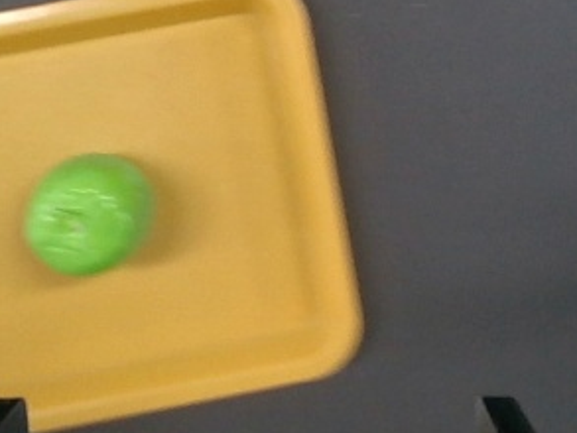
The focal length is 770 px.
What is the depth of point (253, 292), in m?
0.52
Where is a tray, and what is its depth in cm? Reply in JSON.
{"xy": [190, 75], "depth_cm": 49.6}
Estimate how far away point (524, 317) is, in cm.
53.1
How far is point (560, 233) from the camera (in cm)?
52.5
